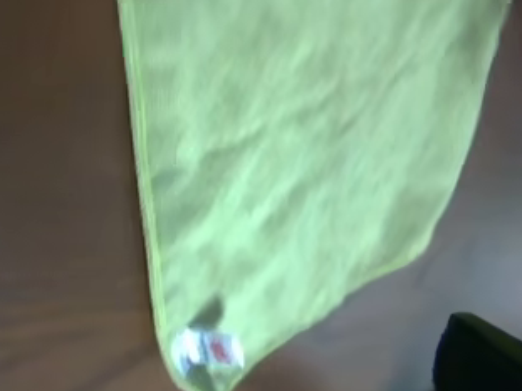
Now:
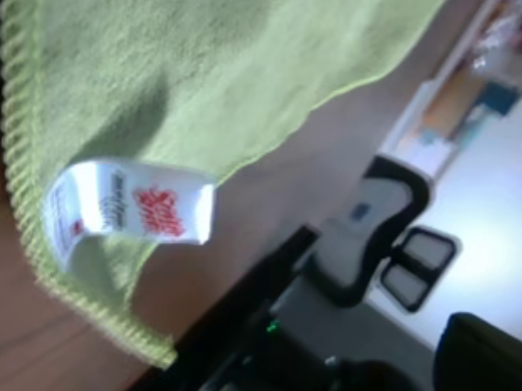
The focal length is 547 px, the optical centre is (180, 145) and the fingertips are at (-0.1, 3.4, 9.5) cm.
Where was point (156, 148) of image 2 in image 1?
[224, 325]
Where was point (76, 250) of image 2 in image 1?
[187, 372]
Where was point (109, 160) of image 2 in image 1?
[198, 331]
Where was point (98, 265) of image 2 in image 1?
[205, 380]
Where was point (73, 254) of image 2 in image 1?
[185, 372]
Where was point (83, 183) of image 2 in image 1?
[187, 340]
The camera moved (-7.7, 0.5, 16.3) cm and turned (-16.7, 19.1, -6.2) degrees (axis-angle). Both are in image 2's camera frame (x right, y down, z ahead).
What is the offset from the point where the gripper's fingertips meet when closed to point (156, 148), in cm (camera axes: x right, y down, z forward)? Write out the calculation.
Match in image 1: (224, 325)
Lens distortion: small
Without the rotation = (224, 325) rotated by (16.7, -19.1, 6.2) degrees = (29, 155)
Shift in x = 29 − 156 = -127 px
Pixels from centre = 29 − 180 = -151 px
Depth = (focal length × move right − pixels from centre × move ahead) / shift = (547 × (-7.7) − (-151) × 16.3) / (-127) = (-4211.9 − (-2461.3)) / (-127) = -1750.6 / (-127) = 13.8 cm
Right of the camera = (x − centre x) × depth / focal length = (156 − 180) × 13.8 / 547 = -0.6 cm
Down from the camera = (y − centre y) × depth / focal length = (148 − 145) × 13.8 / 547 = 0.1 cm
From the fingertips = (right, down, depth) − fingertips = (-0.6, 0.1, 13.8) − (-0.1, 3.4, 9.5) = (-0.5, -3.3, 4.3) cm
Would the fingertips close on that exact spot? no
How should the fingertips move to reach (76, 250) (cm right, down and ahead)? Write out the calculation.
Match in image 1: (187, 372)
Lens distortion: small
Without the rotation = (187, 372) rotated by (16.7, -19.1, 6.2) degrees = (-12, 197)
Shift in x = -12 − 76 = -88 px
Pixels from centre = -12 − 180 = -192 px
Depth = (focal length × move right − pixels from centre × move ahead) / shift = (547 × (-7.7) − (-192) × 16.3) / (-88) = (-4211.9 − (-3129.6)) / (-88) = -1082.3 / (-88) = 12.3 cm
Right of the camera = (x − centre x) × depth / focal length = (76 − 180) × 12.3 / 547 = -2.3 cm
Down from the camera = (y − centre y) × depth / focal length = (250 − 145) × 12.3 / 547 = 2.4 cm
From the fingertips = (right, down, depth) − fingertips = (-2.3, 2.4, 12.3) − (-0.1, 3.4, 9.5) = (-2.2, -1.0, 2.8) cm
Would the fingertips close on that exact spot? no
